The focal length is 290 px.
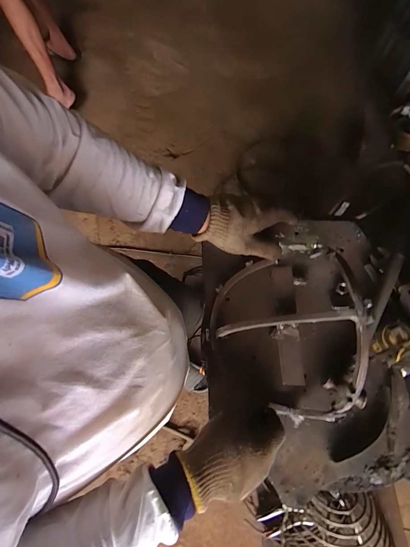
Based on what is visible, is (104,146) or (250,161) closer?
(104,146)

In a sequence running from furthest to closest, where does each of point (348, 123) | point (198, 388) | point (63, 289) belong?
point (348, 123), point (198, 388), point (63, 289)

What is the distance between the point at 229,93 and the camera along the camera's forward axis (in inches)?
60.15

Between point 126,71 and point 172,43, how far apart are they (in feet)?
0.870

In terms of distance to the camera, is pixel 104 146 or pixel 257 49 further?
pixel 257 49

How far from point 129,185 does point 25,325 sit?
216 mm

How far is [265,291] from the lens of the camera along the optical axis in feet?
1.510

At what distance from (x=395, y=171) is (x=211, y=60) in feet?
3.415

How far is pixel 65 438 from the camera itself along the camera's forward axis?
0.240 m

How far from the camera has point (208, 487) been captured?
306 millimetres

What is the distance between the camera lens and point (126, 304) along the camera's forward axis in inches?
11.69

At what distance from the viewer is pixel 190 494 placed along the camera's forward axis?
30.0 cm

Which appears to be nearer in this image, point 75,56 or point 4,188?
point 4,188

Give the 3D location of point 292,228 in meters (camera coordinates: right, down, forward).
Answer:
(0.148, -0.071, 0.485)

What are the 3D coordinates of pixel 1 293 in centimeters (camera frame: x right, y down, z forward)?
(-12.2, 1.4, 18.9)

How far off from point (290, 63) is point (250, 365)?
1.713 m

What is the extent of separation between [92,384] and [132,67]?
1.756 m

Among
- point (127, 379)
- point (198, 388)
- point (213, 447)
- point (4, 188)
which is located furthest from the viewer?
point (198, 388)

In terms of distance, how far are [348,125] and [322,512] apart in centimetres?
153.3

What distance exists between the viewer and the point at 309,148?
4.810 ft

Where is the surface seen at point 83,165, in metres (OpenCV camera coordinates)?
(-0.128, -0.114, 0.339)

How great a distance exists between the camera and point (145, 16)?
1644 mm

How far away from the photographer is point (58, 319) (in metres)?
0.240
